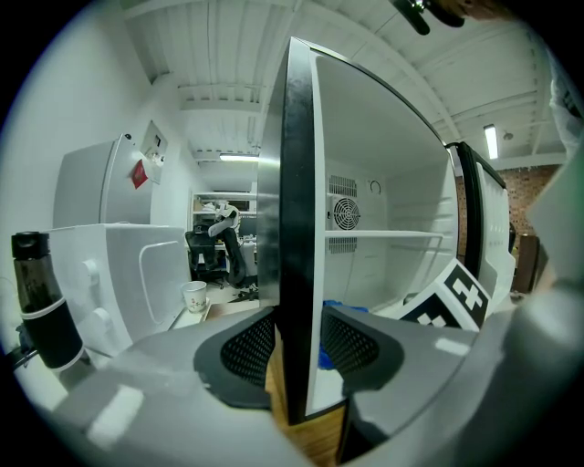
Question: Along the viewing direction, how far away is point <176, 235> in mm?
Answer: 313 mm

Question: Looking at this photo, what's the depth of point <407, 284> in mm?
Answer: 323 mm

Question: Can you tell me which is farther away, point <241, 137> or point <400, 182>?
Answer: point <241, 137>

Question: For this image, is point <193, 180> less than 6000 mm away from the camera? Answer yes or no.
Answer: yes

